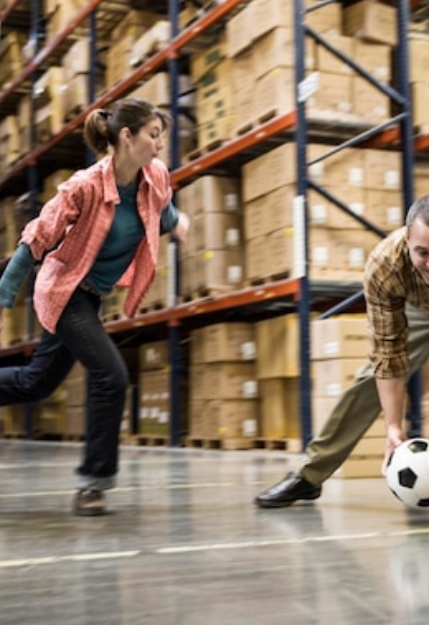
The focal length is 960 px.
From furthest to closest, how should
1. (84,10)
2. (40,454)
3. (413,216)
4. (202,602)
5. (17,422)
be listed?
(17,422), (84,10), (40,454), (413,216), (202,602)

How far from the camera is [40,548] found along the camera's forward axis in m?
2.89

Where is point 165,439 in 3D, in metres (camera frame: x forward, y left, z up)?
(9.44, 0.47, -1.24)

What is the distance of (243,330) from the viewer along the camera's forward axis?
26.7ft

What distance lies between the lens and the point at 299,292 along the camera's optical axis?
6.71 m

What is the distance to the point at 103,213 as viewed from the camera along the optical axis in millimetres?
3557

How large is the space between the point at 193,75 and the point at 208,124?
0.68 meters

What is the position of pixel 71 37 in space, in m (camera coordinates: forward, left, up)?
(11.47, 1.71, 3.31)

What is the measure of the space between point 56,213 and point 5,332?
393 inches

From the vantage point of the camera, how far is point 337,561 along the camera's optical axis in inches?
101

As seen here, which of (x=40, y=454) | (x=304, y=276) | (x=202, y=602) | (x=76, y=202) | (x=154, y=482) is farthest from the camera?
(x=40, y=454)

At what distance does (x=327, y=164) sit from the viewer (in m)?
7.00

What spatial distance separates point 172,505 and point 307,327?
2.76 metres

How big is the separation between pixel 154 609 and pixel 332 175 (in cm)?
533

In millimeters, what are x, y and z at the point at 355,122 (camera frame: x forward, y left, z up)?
(7073, -1051, 1414)

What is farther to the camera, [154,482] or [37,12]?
[37,12]

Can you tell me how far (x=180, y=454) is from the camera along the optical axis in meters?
7.89

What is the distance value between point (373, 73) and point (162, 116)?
4.09 metres

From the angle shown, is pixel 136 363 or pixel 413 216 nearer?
pixel 413 216

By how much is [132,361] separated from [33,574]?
909 centimetres

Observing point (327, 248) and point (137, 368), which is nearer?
point (327, 248)

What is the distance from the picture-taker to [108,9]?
1107cm

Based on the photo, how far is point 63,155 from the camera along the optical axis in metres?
12.3
